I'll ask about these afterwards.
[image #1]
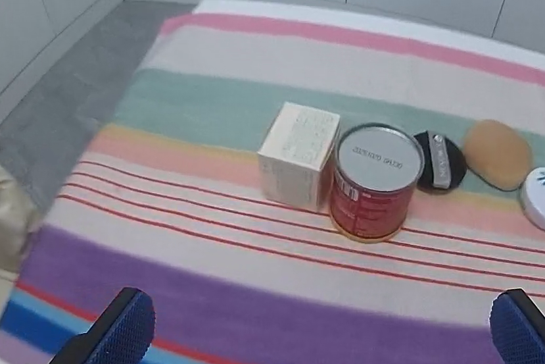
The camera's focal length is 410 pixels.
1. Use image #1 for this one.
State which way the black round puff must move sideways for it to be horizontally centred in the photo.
Left.
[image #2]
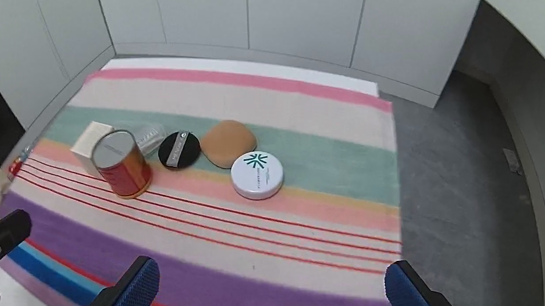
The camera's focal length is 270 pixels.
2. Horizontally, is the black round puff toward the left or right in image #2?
Left.
